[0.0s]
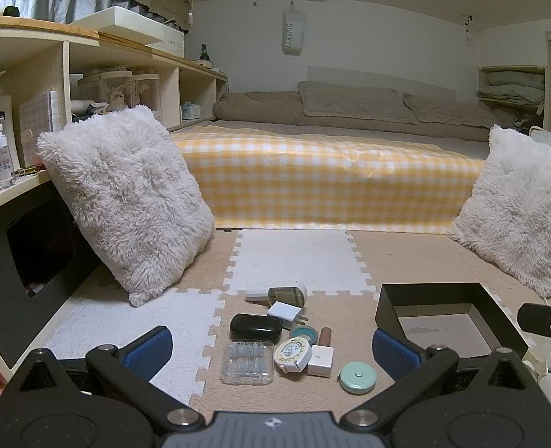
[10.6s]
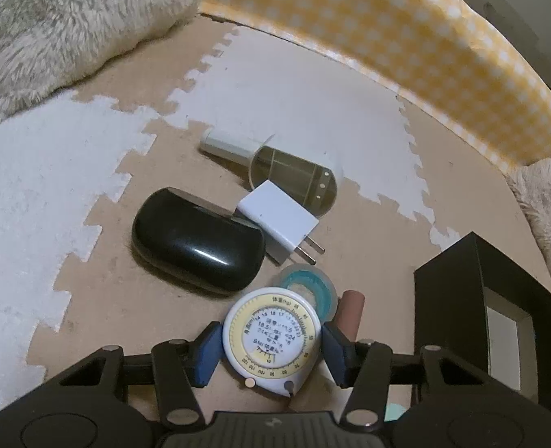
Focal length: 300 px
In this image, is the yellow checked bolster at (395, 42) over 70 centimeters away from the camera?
No.
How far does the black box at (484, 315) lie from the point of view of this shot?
15.3 centimeters.
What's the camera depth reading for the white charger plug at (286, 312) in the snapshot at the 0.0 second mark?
47.2 centimeters.
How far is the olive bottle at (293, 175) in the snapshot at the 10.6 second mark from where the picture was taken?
20.5 centimeters.
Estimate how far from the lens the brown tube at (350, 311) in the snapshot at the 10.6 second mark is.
18.7 centimeters.
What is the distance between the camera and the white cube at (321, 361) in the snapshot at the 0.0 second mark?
37.5 centimeters.
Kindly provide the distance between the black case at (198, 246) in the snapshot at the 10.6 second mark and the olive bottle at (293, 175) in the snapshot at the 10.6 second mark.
8.3 centimeters.
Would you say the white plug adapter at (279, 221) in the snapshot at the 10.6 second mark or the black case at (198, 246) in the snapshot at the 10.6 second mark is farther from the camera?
The white plug adapter.
